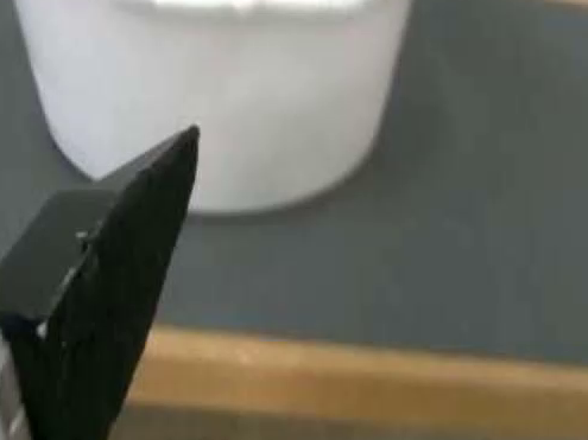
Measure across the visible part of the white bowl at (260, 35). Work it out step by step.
Actual size ≈ 17.7 cm
Edge pixels: (18, 14), (398, 47)
Size in pixels = √((398 - 18)² + (47 - 14)²) = 381 px
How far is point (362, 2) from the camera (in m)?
0.244
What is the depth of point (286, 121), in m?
0.260
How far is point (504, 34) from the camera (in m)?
0.504
